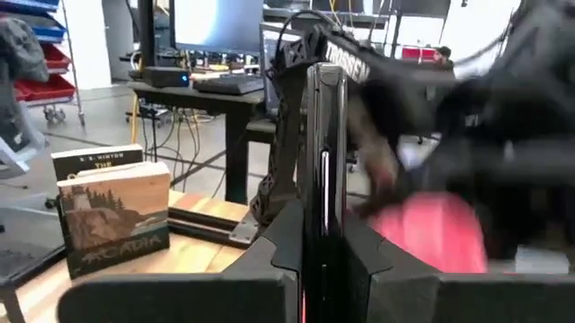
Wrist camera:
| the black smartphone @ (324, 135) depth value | 3.2 in. |
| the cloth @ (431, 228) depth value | 6.0 in. |
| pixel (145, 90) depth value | 39.6 in. |
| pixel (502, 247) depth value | 5.8 in. |
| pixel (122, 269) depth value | 22.6 in. |
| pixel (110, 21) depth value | 200.0 in. |
